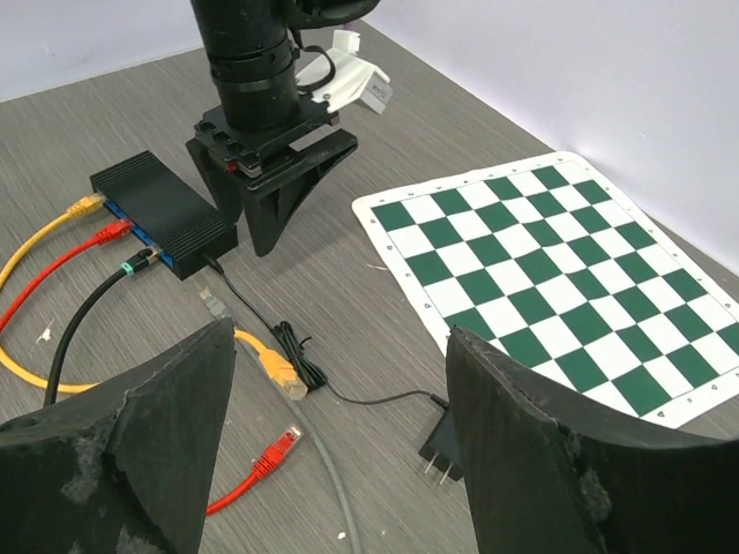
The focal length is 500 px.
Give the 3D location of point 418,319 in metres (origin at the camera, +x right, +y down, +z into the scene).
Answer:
(0.044, 0.038, 0.460)

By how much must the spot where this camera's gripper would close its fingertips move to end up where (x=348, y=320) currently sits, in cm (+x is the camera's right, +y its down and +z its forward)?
(-0.9, 2.1, 29.6)

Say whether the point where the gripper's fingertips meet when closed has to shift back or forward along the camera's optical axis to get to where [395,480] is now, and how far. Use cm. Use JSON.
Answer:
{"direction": "forward", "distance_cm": 21.8}

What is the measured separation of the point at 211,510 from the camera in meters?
0.33

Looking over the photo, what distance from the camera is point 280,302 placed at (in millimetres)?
444

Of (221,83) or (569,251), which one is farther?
(569,251)

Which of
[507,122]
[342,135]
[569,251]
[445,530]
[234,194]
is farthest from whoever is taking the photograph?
[507,122]

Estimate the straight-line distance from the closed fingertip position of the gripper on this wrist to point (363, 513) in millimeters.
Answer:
249

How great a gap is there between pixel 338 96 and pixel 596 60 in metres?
0.37

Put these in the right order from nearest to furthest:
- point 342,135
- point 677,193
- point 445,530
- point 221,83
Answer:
point 221,83 → point 445,530 → point 342,135 → point 677,193

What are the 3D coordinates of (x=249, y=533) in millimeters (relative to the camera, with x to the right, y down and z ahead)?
(-80, 172, 328)

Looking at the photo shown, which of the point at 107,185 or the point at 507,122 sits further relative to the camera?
the point at 507,122

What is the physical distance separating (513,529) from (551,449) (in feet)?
0.09

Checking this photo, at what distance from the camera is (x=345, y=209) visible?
52.9 centimetres

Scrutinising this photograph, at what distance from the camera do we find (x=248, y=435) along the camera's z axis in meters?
0.37

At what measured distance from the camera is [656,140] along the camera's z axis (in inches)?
23.08

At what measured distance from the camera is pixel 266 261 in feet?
1.54

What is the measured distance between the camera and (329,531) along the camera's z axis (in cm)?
33.8

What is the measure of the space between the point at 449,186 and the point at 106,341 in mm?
389

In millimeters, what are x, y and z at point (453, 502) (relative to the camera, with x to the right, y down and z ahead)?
(61, 164, 365)

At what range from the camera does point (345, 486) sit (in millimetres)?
358

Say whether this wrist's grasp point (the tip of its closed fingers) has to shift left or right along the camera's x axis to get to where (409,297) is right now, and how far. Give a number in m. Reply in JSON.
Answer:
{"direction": "right", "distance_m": 0.047}

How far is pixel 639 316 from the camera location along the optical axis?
1.655 ft

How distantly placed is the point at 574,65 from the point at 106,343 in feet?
1.96

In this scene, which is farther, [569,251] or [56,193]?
[569,251]

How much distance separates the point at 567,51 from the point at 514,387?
629 mm

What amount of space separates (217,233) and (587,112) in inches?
18.66
